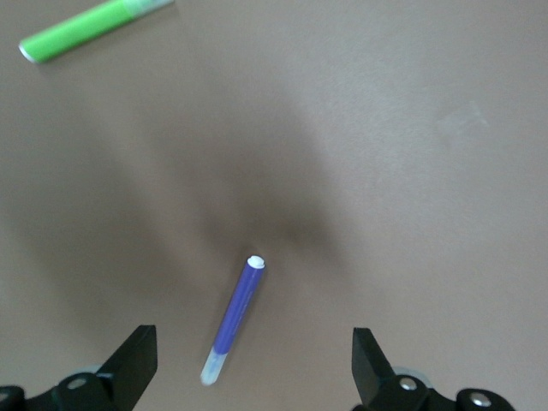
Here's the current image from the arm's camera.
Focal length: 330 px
> Operator check: the green pen at (82,30) left or right of TCP?
Left
> what's the forward distance to the green pen at (82,30) from the fingertips along the tool axis
4.4 inches
> From the gripper's perspective, how far above or below its aim is the green pen at (82,30)?
Up 7.6 inches
